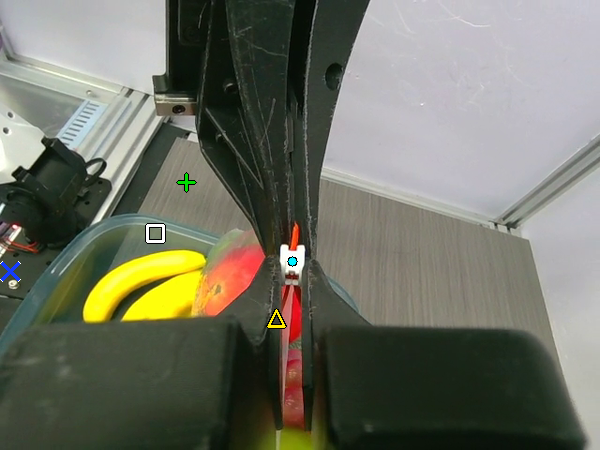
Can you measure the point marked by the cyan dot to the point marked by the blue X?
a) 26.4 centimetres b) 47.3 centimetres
b
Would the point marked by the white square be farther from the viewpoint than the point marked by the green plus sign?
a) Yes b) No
b
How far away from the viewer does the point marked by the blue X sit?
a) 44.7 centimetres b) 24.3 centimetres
a
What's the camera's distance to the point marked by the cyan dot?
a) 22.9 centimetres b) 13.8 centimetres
b
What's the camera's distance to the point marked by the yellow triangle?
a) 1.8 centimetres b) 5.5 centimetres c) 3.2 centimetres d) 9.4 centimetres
d
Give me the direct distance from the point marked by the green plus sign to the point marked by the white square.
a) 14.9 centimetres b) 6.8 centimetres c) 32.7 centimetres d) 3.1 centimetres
a
